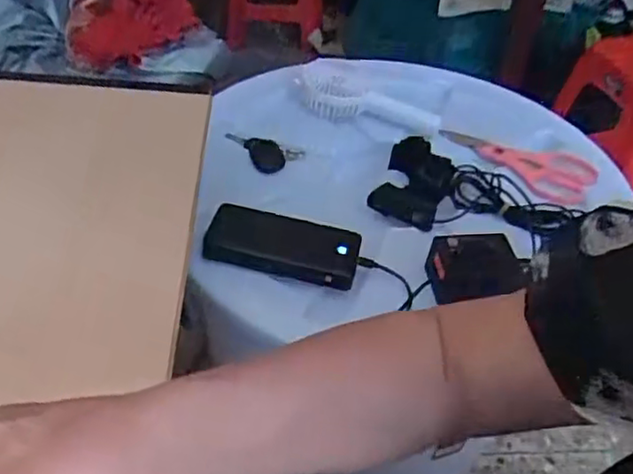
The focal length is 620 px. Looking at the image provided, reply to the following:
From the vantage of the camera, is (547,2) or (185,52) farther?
(547,2)

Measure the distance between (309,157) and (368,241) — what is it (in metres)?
0.156

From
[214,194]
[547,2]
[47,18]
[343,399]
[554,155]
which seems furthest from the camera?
[547,2]

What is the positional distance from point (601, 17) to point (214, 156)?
173.5 centimetres

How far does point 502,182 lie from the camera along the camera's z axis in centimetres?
75.9

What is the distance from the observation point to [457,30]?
1.946m

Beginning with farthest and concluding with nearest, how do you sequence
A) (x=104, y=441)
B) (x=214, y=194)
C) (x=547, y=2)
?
(x=547, y=2)
(x=214, y=194)
(x=104, y=441)

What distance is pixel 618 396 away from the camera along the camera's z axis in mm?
293

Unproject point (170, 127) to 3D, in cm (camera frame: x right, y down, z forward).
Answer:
(-17.0, -12.7, 72.2)

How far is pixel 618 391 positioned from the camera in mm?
290

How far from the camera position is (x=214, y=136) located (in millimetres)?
834

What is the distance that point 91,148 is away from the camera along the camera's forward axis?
73.9 cm

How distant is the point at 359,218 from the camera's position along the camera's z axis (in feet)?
2.418

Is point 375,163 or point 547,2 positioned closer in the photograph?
point 375,163

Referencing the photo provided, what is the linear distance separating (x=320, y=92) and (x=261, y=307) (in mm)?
369

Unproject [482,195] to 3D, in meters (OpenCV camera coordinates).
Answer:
(0.195, -0.048, 0.749)

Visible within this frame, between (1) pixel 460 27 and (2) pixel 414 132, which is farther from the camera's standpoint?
(1) pixel 460 27

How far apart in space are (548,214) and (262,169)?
1.125 feet

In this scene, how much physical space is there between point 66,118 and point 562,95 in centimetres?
128.2

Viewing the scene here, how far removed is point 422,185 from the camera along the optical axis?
0.755 metres

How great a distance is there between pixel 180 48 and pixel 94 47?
15.6cm

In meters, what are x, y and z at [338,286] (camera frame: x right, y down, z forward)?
(0.022, 0.050, 0.623)

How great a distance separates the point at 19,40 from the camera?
3.737 feet
